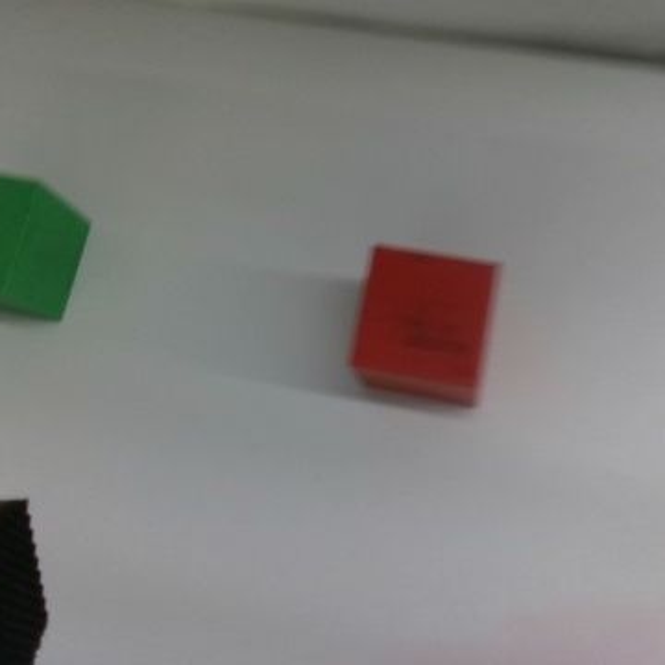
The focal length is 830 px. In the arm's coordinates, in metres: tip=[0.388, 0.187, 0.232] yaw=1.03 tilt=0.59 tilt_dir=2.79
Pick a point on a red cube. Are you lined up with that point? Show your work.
Red cube: at (423, 324)
Going straight down, the gripper lands at: (442, 535)
Offset right in the image ≈ -0.004 m
Offset up in the image ≈ 0.079 m
Image right, in the arm's axes = (cos(yaw), sin(yaw)) = (cos(1.03), sin(1.03)) = (0.515, 0.857)
Image up, in the arm's axes = (-sin(yaw), cos(yaw)) = (-0.857, 0.515)
Move = offset right × image right + offset up × image up = -0.004 × (0.515, 0.857) + 0.079 × (-0.857, 0.515) = (-0.070, 0.037) m
Goal = tip + move = (0.388, 0.187) + (-0.070, 0.037) = (0.318, 0.224) m
Length of the move = √((-0.070)² + 0.037²) = 0.079 m
Lined up (within 0.02 m)? 0.079 ≥ 0.02, so no
